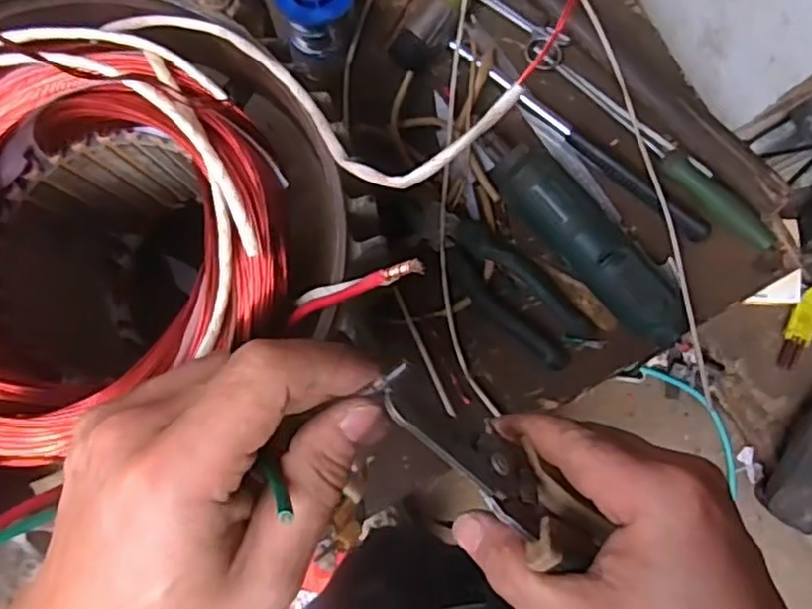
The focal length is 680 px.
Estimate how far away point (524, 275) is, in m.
0.521
